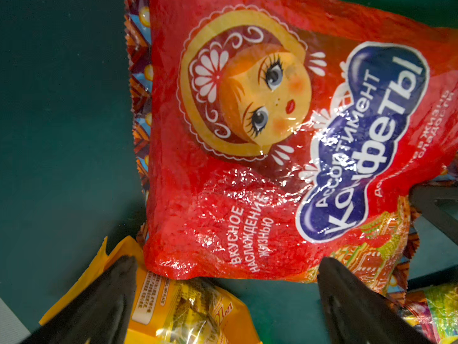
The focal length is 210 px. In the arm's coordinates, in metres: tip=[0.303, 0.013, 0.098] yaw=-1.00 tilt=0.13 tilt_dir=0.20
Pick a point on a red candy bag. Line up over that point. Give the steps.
Red candy bag: pixel (319, 102)
Spot straight below the gripper: (226, 219)
Offset right in the image ~ 0.046 m
Offset up in the image ~ 0.067 m
Image right, in the arm's axes = (cos(yaw), sin(yaw)) = (cos(-1.00), sin(-1.00)) = (0.540, -0.841)
Image up, in the arm's axes = (-sin(yaw), cos(yaw)) = (0.841, 0.540)
Move = offset right * image right + offset up * image up = 0.046 * (0.540, -0.841) + 0.067 * (0.841, 0.540) = (0.081, -0.003) m
Goal = tip + move = (0.303, 0.013) + (0.081, -0.003) = (0.384, 0.010) m
Distance to move = sqrt(0.081**2 + (-0.003)**2) = 0.081 m
Already lined up (within 0.02 m)? 0.081 >= 0.02, so no
